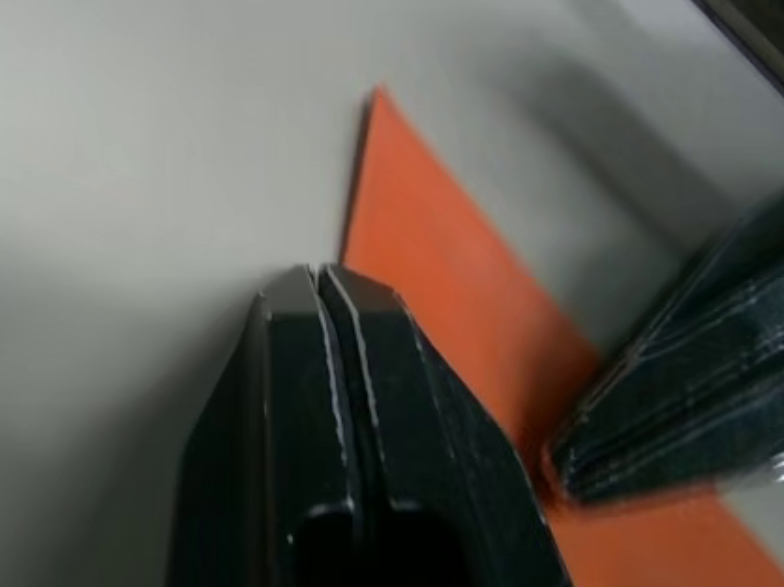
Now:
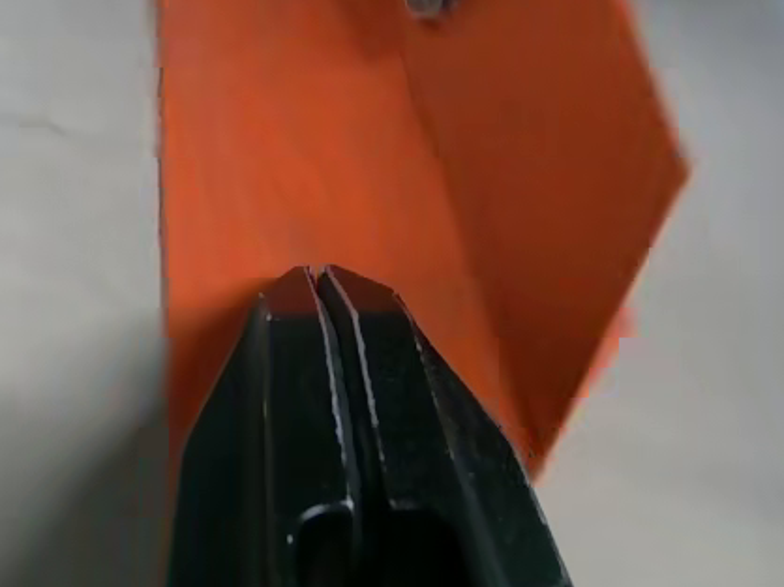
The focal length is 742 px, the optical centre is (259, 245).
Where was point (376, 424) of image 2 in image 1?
on the gripper
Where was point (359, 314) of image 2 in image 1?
on the gripper
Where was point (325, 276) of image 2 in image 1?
on the gripper
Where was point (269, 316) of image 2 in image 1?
on the gripper
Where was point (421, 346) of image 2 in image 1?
on the gripper
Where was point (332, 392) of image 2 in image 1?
on the gripper
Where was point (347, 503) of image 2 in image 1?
on the gripper
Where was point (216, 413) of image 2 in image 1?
on the gripper
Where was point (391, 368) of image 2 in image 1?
on the gripper
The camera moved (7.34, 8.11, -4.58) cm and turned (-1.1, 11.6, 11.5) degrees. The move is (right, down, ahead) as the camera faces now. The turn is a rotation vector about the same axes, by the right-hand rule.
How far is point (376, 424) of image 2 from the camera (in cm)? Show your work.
In image 1: it moves with the camera, so can't triangulate
Depth ≈ 6.4 cm
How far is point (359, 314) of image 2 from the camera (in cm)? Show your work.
In image 1: it moves with the camera, so can't triangulate
Depth ≈ 7.8 cm
